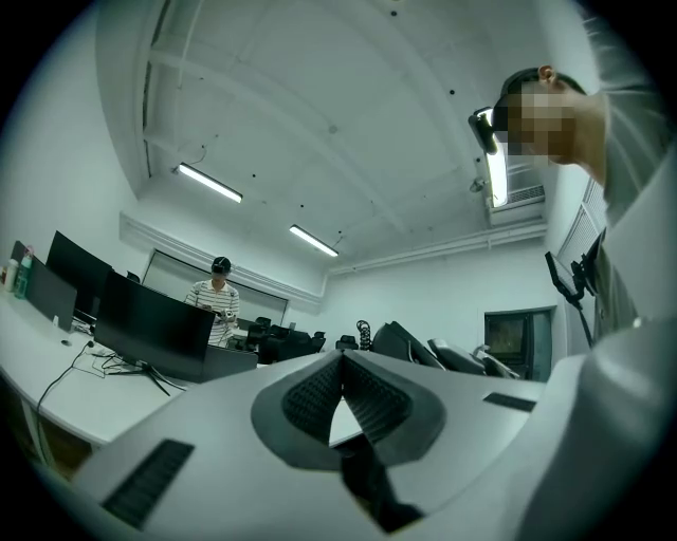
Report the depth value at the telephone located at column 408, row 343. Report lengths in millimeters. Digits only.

173

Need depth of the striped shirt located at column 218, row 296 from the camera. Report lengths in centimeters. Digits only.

130.9

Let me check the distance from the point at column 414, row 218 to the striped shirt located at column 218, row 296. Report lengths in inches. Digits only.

128.9

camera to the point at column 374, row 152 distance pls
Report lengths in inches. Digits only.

73.7

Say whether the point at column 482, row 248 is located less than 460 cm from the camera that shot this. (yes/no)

Yes

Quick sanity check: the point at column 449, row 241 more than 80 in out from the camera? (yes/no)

Yes

